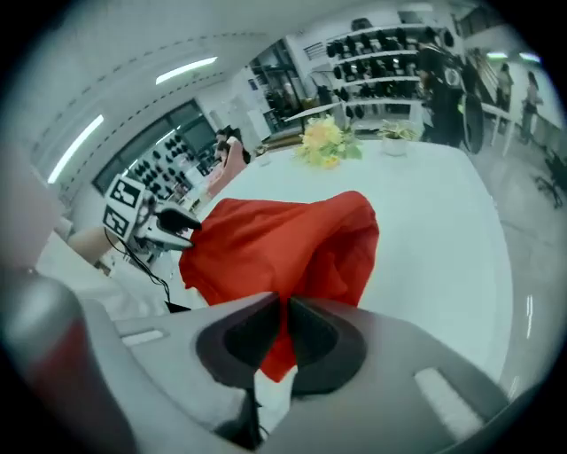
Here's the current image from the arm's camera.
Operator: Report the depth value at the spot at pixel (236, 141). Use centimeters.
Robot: 149.9
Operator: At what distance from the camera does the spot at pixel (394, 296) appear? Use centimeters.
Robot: 11.5
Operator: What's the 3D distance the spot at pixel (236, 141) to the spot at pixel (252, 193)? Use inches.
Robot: 62.0
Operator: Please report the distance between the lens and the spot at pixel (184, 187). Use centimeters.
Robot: 329.7
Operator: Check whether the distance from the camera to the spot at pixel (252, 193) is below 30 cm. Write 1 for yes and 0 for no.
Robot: 0
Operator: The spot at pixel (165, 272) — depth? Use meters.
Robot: 2.037
